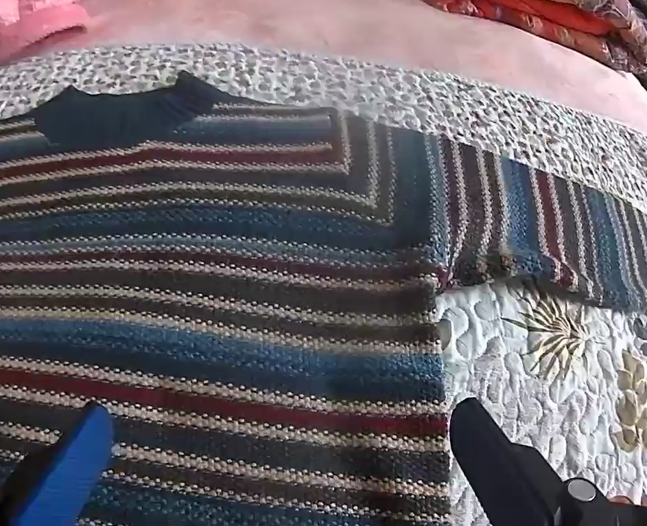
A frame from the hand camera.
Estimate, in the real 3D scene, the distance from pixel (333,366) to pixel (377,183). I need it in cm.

15.6 centimetres

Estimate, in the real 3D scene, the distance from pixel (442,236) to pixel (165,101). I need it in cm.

27.7 centimetres

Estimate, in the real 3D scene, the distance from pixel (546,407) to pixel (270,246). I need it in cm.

23.5 centimetres

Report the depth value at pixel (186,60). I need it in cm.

41.8 centimetres

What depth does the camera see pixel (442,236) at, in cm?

30.3 centimetres

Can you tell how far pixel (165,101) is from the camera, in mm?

357 millimetres

